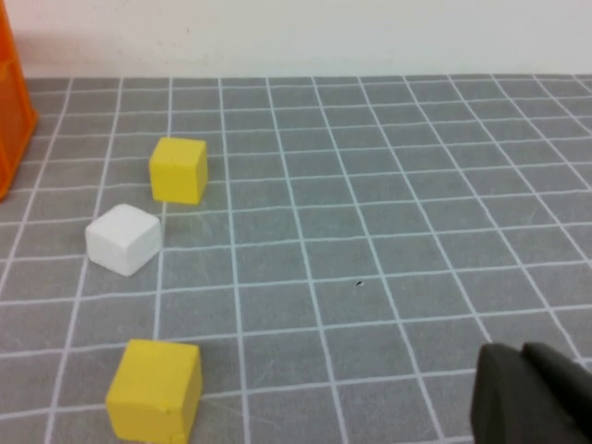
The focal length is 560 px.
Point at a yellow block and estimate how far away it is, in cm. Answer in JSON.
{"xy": [153, 397], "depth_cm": 28.3}
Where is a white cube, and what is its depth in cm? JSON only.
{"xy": [124, 238], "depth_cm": 38.4}
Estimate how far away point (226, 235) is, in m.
0.44
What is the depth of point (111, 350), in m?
0.35
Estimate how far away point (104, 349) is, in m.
0.35
